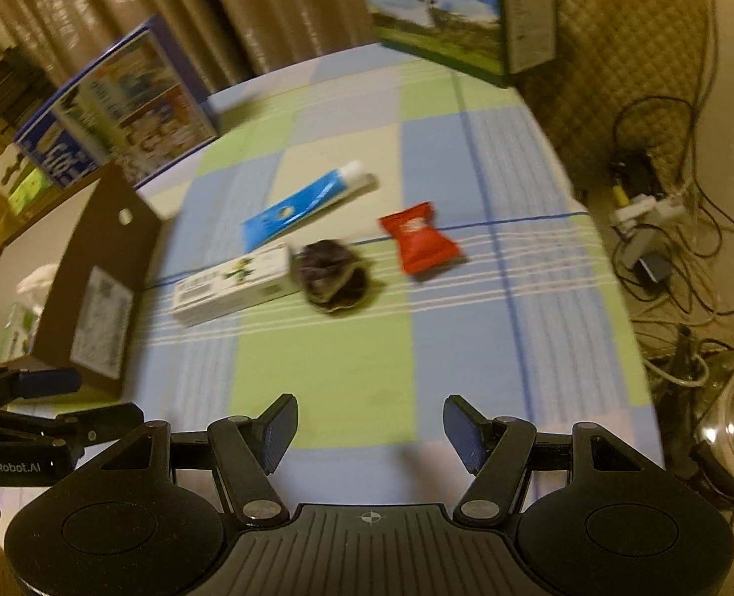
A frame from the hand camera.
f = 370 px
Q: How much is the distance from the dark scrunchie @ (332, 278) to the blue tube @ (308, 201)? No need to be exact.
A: About 12 centimetres.
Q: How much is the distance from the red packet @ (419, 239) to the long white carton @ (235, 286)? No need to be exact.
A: About 16 centimetres.
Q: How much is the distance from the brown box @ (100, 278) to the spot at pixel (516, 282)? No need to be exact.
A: About 39 centimetres.
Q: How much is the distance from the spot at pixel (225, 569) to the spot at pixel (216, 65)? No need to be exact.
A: About 178 centimetres.
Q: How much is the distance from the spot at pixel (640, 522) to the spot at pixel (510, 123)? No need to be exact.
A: About 41 centimetres.
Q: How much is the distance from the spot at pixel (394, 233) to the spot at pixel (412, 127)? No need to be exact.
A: About 17 centimetres.
